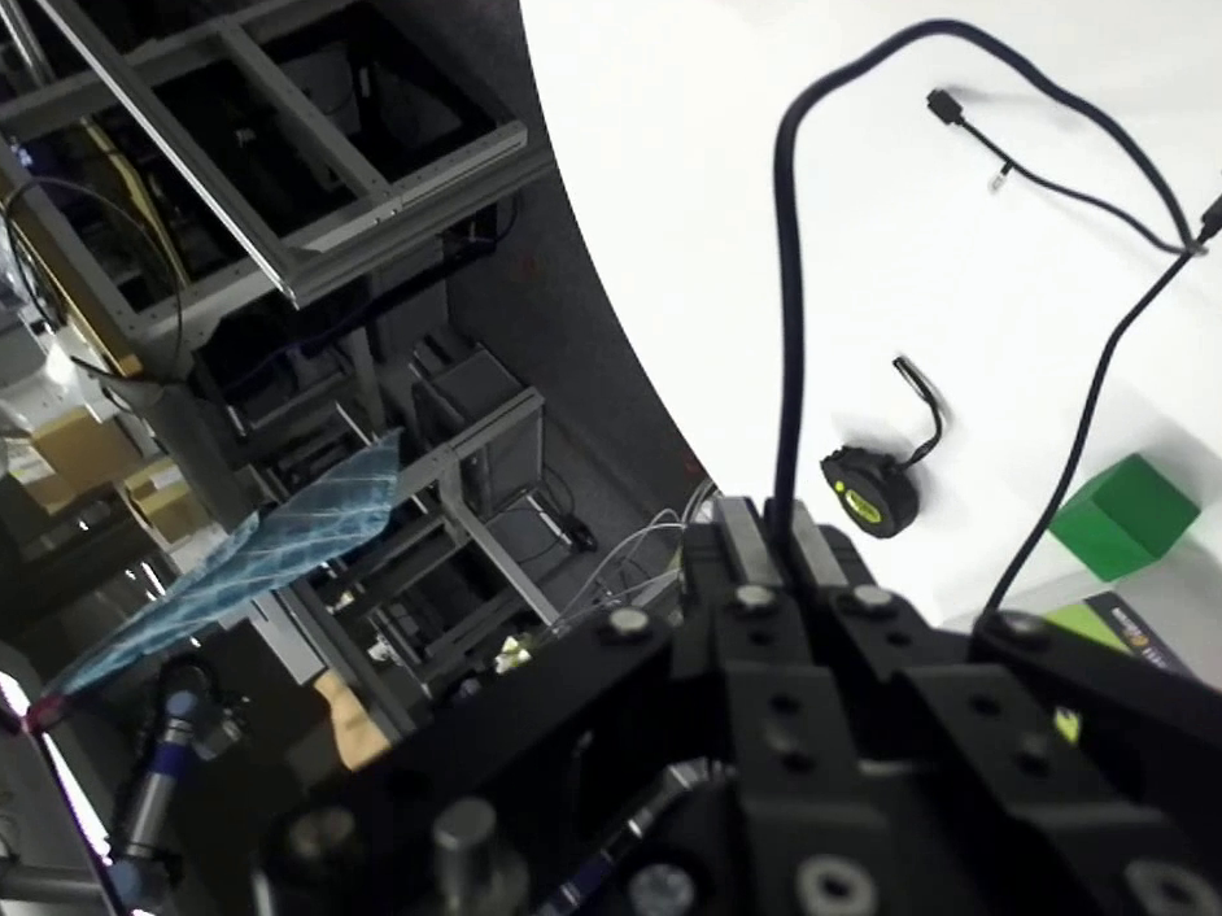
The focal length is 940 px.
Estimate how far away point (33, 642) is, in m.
5.58
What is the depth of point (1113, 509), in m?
0.57
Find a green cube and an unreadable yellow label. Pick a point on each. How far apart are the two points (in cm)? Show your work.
Green cube: pixel (1124, 518), depth ~ 57.3 cm
Unreadable yellow label: pixel (863, 505), depth ~ 82.2 cm
Gap across the image ~ 8.9 cm
Depth gap = 82.2 - 57.3 = 24.9 cm
Straight-line distance = sqrt(gap across the image**2 + depth gap**2) = sqrt(8.9**2 + 24.9**2) = 26.4 cm
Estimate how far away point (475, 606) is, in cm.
574.3
